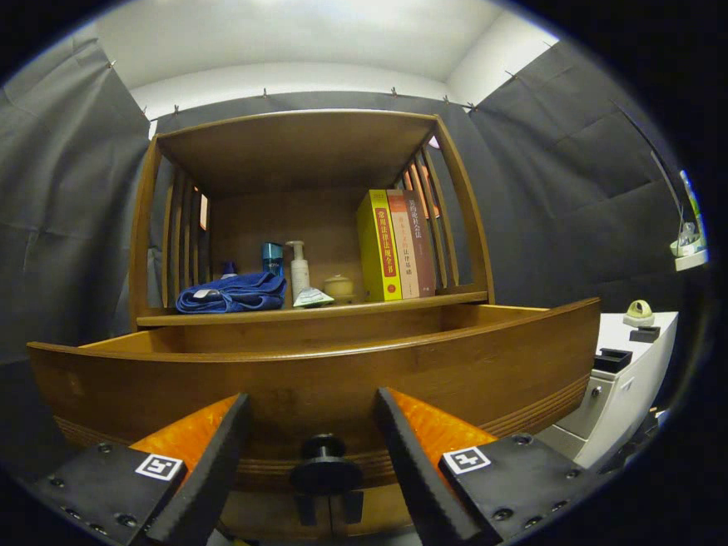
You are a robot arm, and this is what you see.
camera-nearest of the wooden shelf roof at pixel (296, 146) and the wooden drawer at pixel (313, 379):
The wooden drawer.
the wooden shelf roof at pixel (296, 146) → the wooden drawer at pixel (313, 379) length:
45.2 centimeters.
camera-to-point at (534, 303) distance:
120.8 centimeters.
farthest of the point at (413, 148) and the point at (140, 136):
The point at (140, 136).
